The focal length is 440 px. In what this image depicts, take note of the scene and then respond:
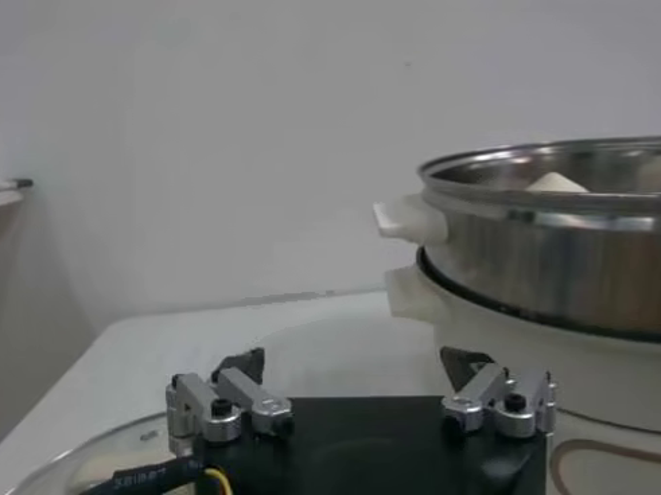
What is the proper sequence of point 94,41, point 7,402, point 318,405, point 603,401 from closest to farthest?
point 318,405 < point 603,401 < point 94,41 < point 7,402

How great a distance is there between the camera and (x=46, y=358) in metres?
0.701

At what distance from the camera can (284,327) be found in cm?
59.6

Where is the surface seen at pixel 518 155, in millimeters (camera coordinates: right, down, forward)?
(179, -88, 420)

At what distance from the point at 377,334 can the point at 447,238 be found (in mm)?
294

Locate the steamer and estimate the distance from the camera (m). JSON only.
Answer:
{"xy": [598, 254], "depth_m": 0.214}

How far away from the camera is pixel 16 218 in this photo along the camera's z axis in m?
0.639

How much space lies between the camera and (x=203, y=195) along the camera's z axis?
64.2 centimetres

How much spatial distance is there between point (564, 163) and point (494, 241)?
22.4 cm

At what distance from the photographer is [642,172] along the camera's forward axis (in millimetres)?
398

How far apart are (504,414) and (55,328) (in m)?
0.733

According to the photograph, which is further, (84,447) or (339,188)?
(339,188)

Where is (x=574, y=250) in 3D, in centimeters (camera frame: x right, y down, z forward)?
(12.2, 0.2, 22.0)

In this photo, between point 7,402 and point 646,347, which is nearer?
point 646,347

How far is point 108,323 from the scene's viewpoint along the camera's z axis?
0.692 metres

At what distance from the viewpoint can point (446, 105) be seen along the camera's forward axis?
2.034ft

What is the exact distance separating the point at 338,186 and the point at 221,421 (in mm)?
523

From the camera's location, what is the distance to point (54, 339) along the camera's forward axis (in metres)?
0.693
